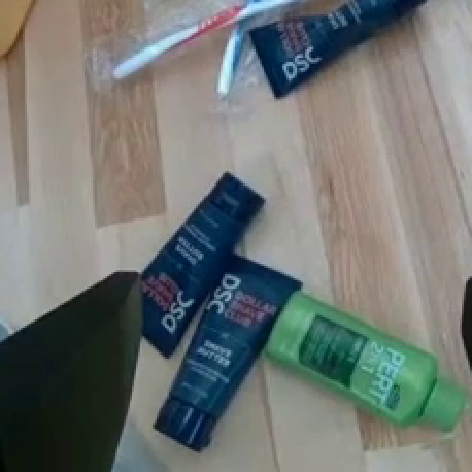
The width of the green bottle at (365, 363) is 1.4 inches.
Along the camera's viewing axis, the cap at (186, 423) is 13.0 inches out.
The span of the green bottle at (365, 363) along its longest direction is 3.7 inches.
